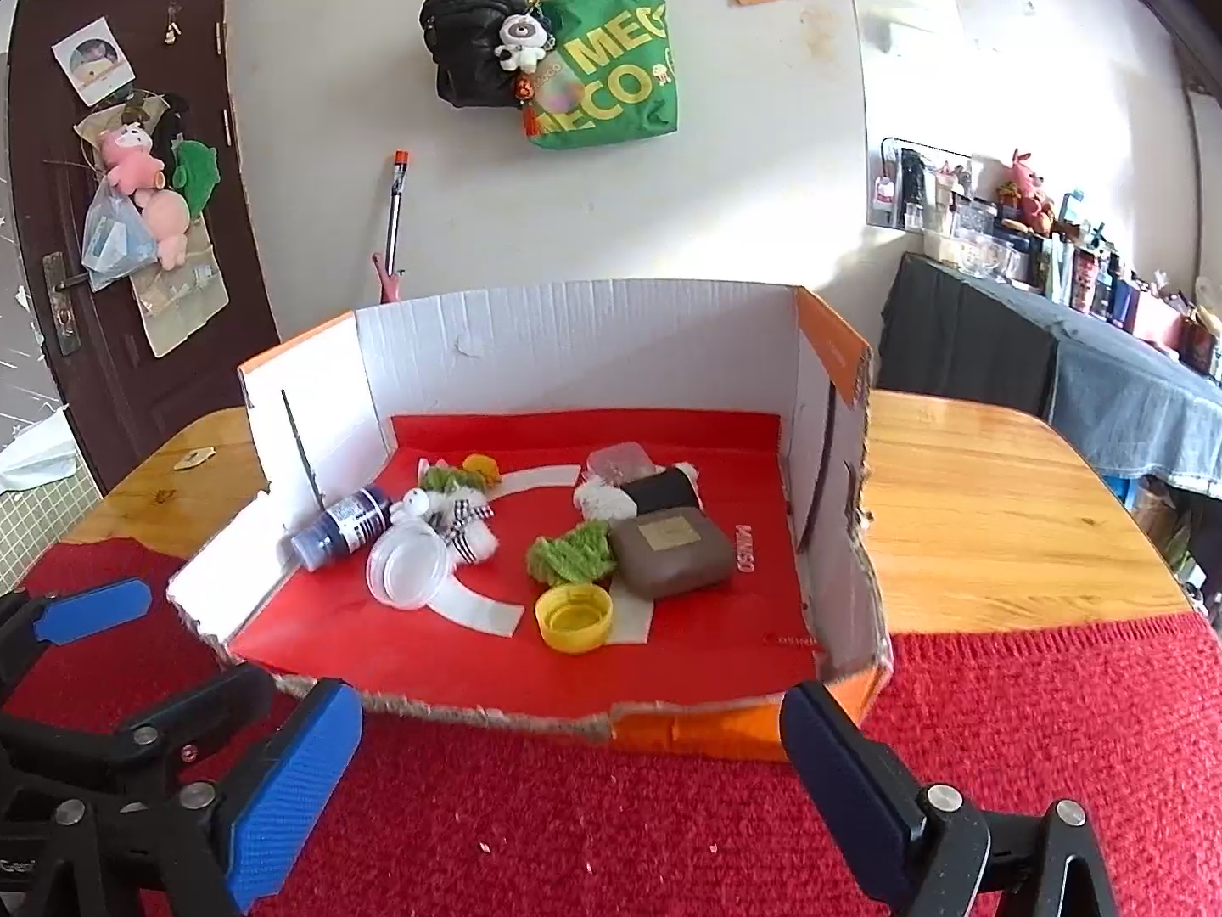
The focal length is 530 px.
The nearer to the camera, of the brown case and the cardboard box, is the cardboard box.
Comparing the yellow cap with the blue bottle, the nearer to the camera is the yellow cap.
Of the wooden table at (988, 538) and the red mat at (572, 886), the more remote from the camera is the wooden table.
